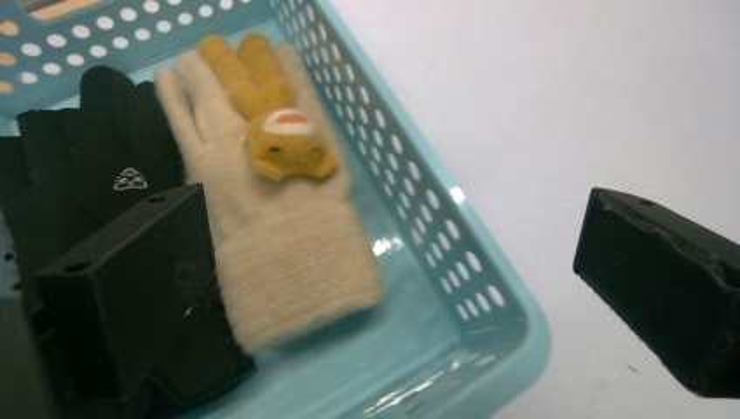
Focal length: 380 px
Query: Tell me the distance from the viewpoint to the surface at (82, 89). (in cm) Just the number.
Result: 22.1
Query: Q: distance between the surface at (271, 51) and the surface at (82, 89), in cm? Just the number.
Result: 11.2
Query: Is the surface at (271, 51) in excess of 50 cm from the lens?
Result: nope
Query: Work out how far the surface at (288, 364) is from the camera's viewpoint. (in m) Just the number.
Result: 0.194
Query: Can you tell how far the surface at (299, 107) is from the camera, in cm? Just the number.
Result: 21.1
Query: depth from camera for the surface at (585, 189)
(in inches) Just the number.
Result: 9.3
